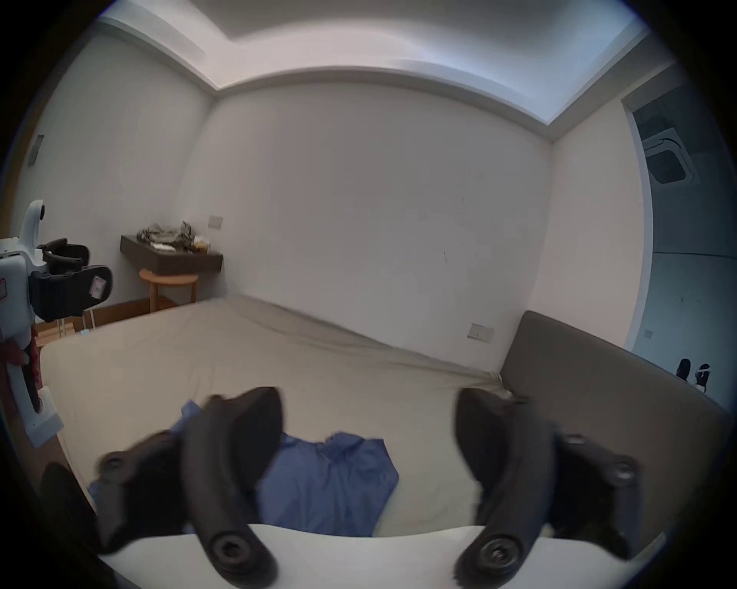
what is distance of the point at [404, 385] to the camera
95.3 centimeters
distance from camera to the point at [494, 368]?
132.7 centimeters
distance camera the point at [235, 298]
136.8 centimeters
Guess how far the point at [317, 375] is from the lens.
85.2 centimeters
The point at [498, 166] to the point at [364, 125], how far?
97.2 centimeters
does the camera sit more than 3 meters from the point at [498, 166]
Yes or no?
No
